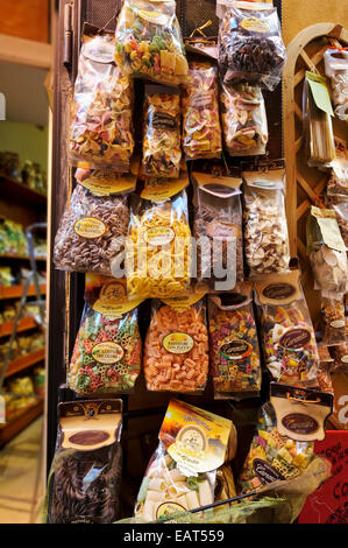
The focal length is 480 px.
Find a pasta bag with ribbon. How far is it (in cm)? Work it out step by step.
Location: (100, 106)
Opposite edges: (94, 27), (104, 167)
Size in the image = sqrt((104 - 94)^2 + (167 - 27)^2) = 140 px
Real size ≈ 28.1 cm
Depth = focal length * real size / size in the image = 480 * 28.1 / 140 = 96.3 cm
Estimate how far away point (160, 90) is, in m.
1.00
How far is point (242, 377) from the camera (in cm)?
101.5
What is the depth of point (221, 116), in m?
1.02
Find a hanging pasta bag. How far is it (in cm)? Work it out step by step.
Location: (106, 341)
Opposite edges: (101, 393), (111, 278)
Size in the image = sqrt((111 - 101)^2 + (393 - 278)^2) = 115 px
Real size ≈ 23.9 cm
Depth = focal length * real size / size in the image = 480 * 23.9 / 115 = 99.8 cm
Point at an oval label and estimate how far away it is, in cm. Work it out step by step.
Location: (299, 423)
Opposite edges: (282, 420), (318, 427)
Size in the image = sqrt((318 - 282)^2 + (427 - 420)^2) = 37 px
Real size ≈ 7.3 cm
Depth = focal length * real size / size in the image = 480 * 7.3 / 37 = 94.7 cm
